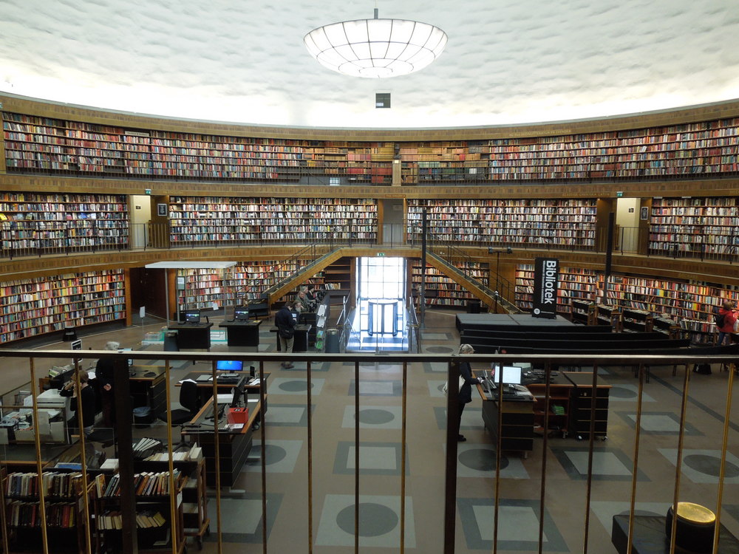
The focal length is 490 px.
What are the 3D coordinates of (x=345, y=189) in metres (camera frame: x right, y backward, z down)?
(-0.80, -16.45, -2.93)

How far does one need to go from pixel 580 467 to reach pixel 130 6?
38.3 ft

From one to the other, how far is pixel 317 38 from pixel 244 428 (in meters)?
5.94

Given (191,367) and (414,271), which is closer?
(191,367)

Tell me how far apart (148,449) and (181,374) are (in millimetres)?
4991

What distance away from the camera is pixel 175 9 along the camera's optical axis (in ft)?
34.4

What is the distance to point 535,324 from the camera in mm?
11102

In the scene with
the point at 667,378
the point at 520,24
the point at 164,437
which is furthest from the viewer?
the point at 520,24

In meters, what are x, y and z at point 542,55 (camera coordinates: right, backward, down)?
(4.46, -12.73, -5.72)

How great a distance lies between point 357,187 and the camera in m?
16.4

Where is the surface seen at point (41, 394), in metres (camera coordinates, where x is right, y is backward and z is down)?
(-4.06, -6.08, 1.46)

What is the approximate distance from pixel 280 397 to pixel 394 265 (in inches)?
464

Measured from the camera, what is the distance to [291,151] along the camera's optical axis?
1678cm

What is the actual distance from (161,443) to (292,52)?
11030 mm

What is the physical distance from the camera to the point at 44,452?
14.4 ft

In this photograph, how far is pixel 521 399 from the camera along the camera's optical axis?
5.91m

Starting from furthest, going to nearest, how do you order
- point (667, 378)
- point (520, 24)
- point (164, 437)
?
point (520, 24) > point (667, 378) > point (164, 437)

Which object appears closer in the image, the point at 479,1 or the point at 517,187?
the point at 479,1

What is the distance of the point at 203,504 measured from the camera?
176 inches

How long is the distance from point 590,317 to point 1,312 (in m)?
13.8

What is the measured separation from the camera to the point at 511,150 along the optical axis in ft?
53.0

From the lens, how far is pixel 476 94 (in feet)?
50.0

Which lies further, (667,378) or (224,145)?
(224,145)
